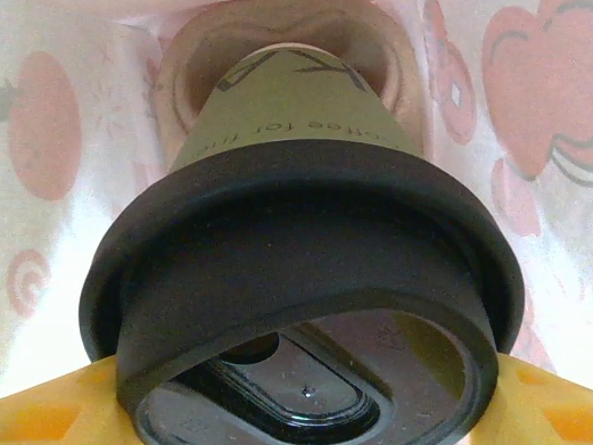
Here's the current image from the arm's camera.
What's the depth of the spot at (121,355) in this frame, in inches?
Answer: about 2.9 in
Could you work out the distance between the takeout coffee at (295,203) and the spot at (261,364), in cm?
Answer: about 3.1 cm
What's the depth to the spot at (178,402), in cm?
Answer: about 8.0 cm
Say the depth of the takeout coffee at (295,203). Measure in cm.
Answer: about 7.4 cm
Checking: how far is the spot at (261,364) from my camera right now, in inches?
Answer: about 3.2 in
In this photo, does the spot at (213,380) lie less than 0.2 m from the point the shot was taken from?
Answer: yes
